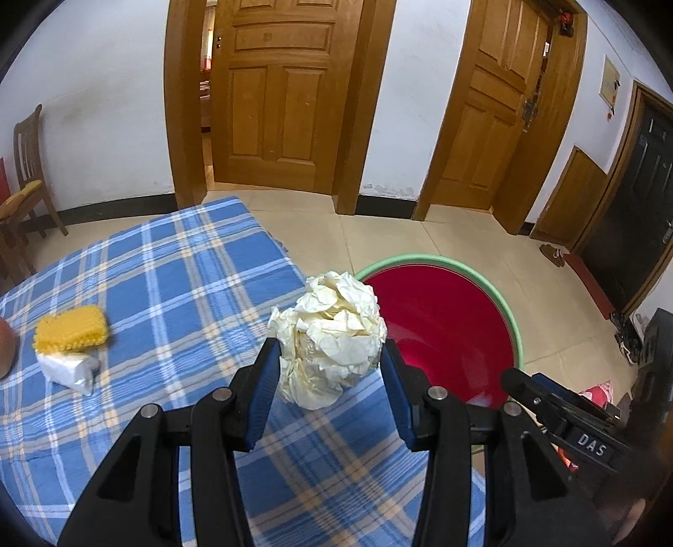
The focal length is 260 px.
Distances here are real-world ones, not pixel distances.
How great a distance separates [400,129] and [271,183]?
0.826 m

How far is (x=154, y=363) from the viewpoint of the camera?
0.543 feet

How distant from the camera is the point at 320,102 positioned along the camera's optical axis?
1.127 meters

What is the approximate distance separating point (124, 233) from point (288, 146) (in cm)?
126.4

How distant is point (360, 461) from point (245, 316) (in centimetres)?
15.0

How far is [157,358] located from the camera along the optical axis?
0.556 ft

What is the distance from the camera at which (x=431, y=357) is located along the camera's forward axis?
0.412m

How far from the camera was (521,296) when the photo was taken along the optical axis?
114.4cm

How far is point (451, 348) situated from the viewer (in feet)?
1.217

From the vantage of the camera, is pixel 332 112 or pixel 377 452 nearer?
pixel 377 452

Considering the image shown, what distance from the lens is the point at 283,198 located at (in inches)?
56.19

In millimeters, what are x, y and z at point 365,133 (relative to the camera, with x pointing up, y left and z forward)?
(675, -149, 1061)

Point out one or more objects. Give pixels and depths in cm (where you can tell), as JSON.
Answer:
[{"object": "blue plaid cloth", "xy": [320, 475], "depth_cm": 13.3}, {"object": "white tissue pack", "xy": [67, 370]}]

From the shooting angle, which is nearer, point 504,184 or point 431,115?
point 431,115

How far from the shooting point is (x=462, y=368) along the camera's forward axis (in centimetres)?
34.6

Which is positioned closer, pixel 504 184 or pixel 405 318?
pixel 405 318

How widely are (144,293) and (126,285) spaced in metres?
0.031

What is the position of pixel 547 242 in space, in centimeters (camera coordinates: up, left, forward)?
(31.6, -186.7, 167.4)
